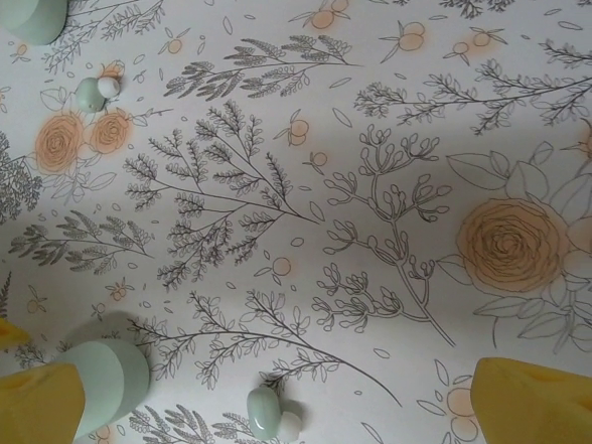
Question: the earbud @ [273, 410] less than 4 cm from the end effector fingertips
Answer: no

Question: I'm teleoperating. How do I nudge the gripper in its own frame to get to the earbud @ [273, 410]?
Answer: 0.1 cm left; 7.0 cm down; 5.0 cm forward

